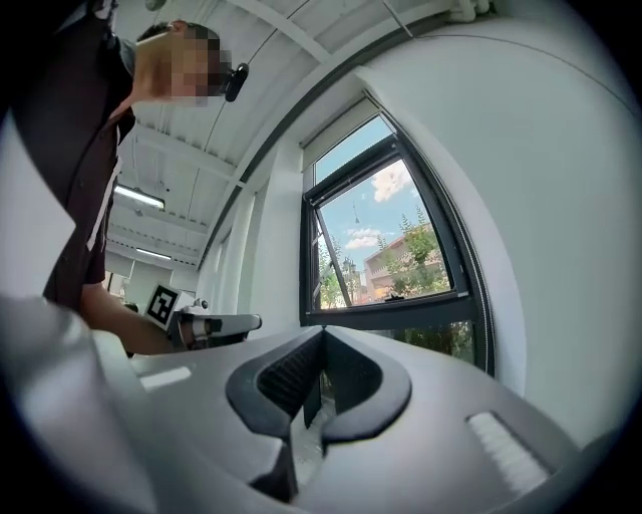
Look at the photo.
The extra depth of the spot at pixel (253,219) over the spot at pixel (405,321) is 103.6 cm.
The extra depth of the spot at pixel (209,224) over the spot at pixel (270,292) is 202.1 cm.
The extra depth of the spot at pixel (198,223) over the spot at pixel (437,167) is 217.5 cm.
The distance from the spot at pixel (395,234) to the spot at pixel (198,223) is 360.7 cm.
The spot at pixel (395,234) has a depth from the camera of 75.1 cm.
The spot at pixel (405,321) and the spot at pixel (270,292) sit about 56.8 cm from each other.
